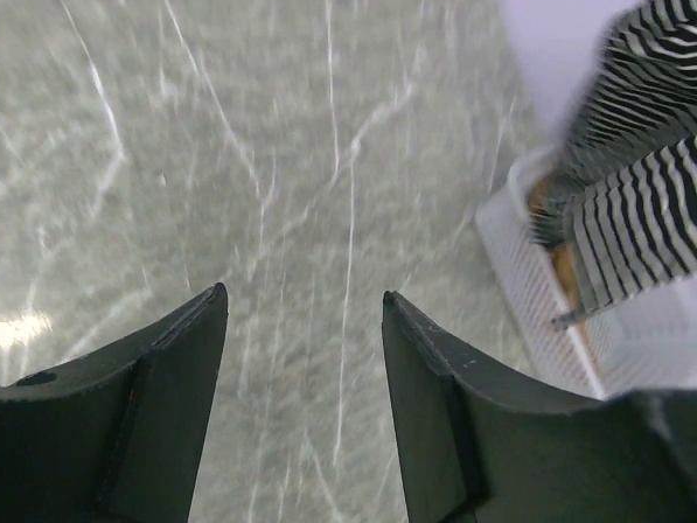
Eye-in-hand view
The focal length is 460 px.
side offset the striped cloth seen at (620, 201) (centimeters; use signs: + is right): 25.8
